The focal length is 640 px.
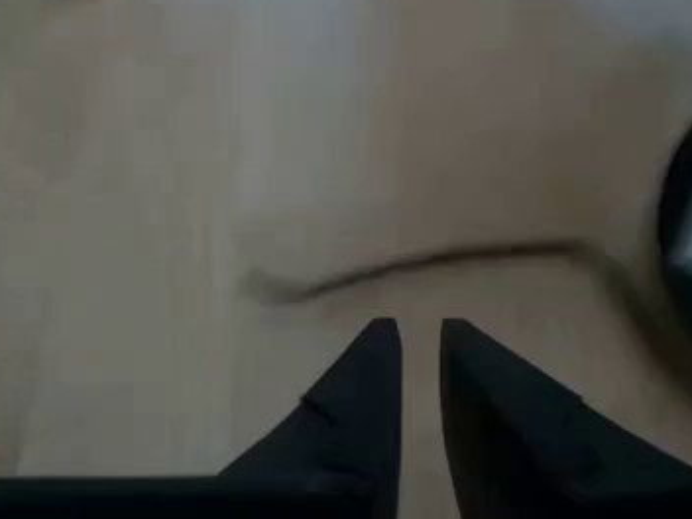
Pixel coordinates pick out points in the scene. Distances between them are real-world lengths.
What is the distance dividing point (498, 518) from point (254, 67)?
0.484 ft

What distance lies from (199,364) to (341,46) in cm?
10.5

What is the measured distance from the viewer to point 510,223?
158 mm

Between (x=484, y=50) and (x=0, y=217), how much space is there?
0.463ft

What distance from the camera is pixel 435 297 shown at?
0.484 feet

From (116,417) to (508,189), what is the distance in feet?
0.35

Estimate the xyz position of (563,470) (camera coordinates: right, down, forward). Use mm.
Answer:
(20, 20, 60)

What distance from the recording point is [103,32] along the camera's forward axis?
196 mm

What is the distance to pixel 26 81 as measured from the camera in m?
0.18

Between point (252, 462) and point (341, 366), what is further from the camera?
point (341, 366)

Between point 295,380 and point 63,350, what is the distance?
0.05 m

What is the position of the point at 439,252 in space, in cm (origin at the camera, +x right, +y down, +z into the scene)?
(2.2, -0.2, 15.4)

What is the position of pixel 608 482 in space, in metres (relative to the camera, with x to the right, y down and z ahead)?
(0.023, 0.020, 0.056)

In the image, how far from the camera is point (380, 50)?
190 millimetres

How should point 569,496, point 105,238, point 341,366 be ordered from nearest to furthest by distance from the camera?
point 569,496
point 341,366
point 105,238

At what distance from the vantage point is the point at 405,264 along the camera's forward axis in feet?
0.50

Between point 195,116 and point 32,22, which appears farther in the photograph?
point 32,22

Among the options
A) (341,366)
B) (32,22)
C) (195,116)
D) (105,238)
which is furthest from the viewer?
(32,22)

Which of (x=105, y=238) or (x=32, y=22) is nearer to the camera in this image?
(x=105, y=238)

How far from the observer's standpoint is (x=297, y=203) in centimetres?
16.2

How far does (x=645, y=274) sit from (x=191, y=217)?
11.1 centimetres

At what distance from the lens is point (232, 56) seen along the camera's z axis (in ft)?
0.62

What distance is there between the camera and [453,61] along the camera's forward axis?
0.19 meters
